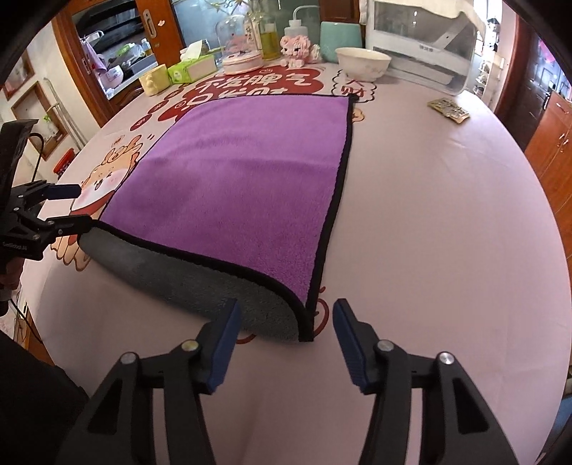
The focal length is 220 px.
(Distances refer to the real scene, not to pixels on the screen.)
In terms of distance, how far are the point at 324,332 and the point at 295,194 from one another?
0.387ft

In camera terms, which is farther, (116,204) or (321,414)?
(116,204)

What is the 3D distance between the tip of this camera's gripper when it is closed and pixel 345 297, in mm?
45

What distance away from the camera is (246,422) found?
112mm

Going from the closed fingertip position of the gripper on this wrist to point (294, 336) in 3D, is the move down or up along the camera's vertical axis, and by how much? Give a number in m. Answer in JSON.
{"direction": "down", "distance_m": 0.020}

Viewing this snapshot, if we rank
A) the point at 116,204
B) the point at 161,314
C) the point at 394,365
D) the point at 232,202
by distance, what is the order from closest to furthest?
the point at 394,365
the point at 161,314
the point at 232,202
the point at 116,204

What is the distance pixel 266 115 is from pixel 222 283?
0.792ft

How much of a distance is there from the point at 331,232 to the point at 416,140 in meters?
0.19

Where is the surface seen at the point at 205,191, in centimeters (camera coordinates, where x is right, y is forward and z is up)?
(-8.3, 20.6, 5.5)

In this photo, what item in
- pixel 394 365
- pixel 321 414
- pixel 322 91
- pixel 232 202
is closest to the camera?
pixel 394 365

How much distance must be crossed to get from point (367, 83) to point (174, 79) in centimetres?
55.4

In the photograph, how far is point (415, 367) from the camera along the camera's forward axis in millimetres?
61

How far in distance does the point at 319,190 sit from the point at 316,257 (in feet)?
0.22

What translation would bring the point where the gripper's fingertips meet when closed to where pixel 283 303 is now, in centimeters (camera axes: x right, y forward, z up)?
(-0.3, 0.2, 0.1)

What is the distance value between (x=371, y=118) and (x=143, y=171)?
1.076ft

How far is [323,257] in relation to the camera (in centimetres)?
16.1

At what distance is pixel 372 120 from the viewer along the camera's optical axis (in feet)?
0.82

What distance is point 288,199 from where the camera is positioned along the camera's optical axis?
19.0 centimetres

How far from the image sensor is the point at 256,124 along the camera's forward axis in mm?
256

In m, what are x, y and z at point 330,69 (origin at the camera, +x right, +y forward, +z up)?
(0.102, 0.378, 0.411)

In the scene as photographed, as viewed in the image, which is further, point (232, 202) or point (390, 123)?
point (390, 123)

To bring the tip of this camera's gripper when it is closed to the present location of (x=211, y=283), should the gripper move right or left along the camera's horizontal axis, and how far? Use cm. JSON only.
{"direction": "left", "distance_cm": 5.4}

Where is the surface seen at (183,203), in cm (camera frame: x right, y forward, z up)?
(-10.6, 20.3, 4.3)

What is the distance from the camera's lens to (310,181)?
0.20m

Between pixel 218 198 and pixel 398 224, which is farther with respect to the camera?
pixel 218 198

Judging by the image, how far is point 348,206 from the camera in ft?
0.60

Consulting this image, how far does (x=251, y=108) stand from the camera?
0.28 meters
